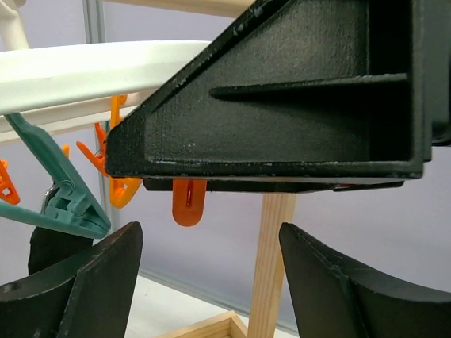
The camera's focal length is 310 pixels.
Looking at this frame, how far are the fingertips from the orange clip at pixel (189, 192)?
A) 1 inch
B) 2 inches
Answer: A) 1 inch
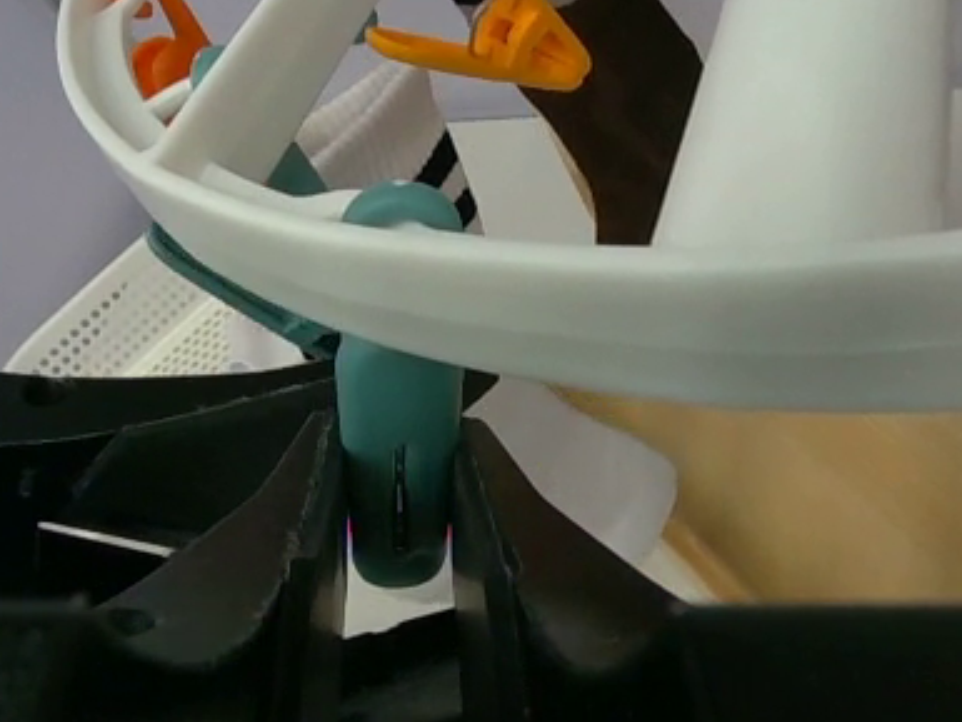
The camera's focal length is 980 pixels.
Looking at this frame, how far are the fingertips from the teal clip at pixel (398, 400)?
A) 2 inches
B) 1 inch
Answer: B) 1 inch
